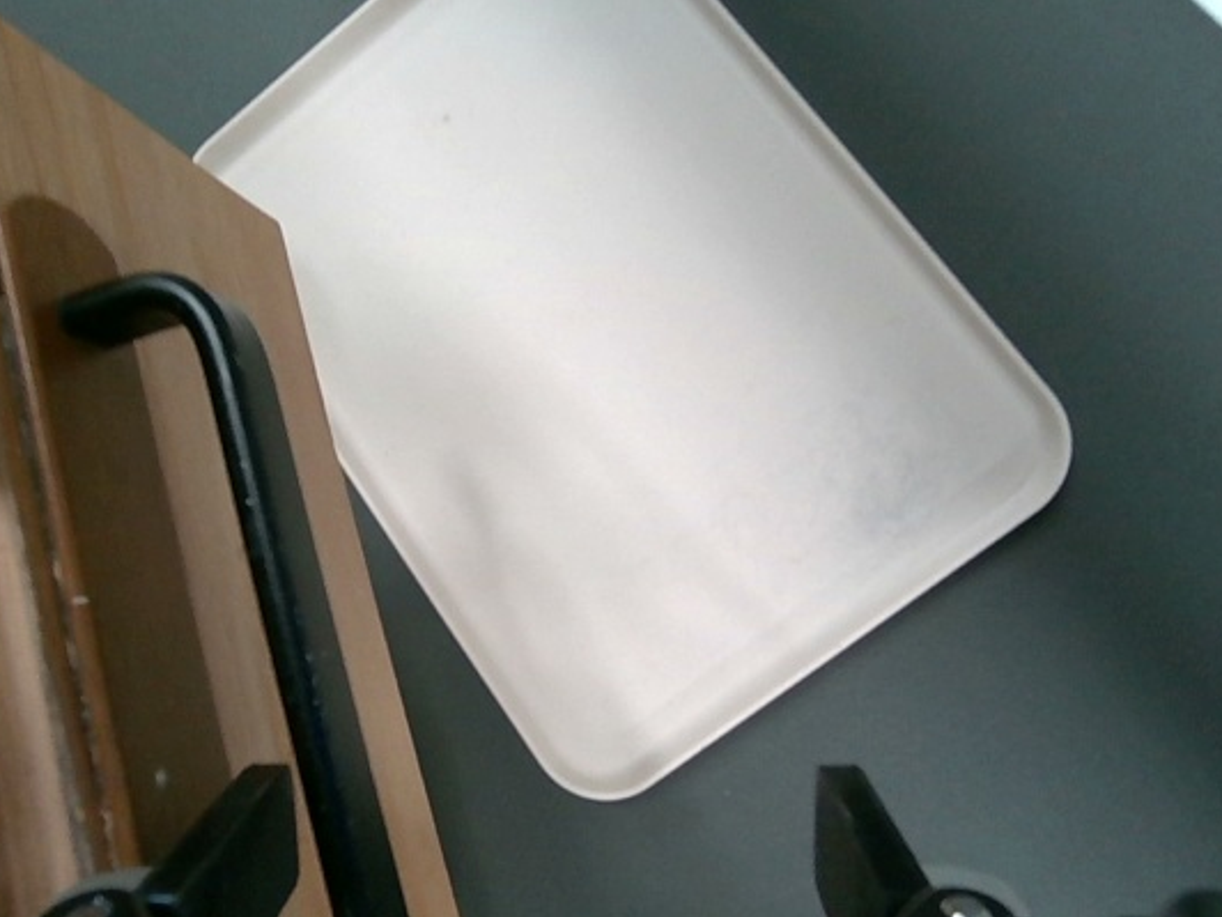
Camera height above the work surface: 0.402 m
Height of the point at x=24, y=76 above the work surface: 0.253 m
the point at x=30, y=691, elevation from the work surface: 0.279 m
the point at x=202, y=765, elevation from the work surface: 0.251 m
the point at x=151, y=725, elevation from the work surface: 0.262 m
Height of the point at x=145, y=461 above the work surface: 0.247 m
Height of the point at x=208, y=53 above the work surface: 0.000 m
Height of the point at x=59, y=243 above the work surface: 0.256 m
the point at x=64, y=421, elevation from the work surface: 0.266 m
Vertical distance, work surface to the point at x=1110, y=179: 0.000 m
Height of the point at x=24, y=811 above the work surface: 0.284 m
